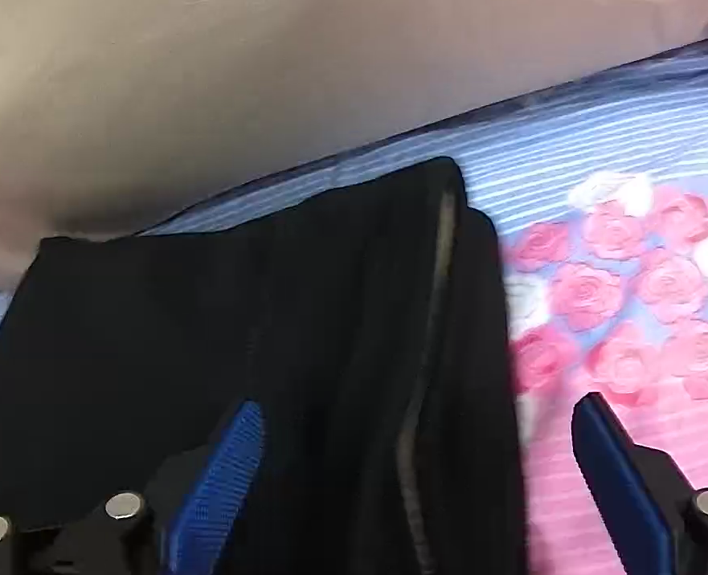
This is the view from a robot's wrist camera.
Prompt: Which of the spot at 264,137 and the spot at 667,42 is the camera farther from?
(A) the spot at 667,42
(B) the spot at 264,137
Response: (B) the spot at 264,137

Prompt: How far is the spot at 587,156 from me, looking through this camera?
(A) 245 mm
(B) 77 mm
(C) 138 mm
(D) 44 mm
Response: (A) 245 mm

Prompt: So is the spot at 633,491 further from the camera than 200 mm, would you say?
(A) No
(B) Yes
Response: (A) No

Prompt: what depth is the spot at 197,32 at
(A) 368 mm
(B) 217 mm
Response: (B) 217 mm

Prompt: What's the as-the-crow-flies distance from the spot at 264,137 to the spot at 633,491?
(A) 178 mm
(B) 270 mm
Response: (B) 270 mm

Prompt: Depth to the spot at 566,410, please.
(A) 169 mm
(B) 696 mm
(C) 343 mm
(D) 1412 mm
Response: (A) 169 mm

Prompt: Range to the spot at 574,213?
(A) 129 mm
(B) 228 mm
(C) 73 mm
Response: (B) 228 mm

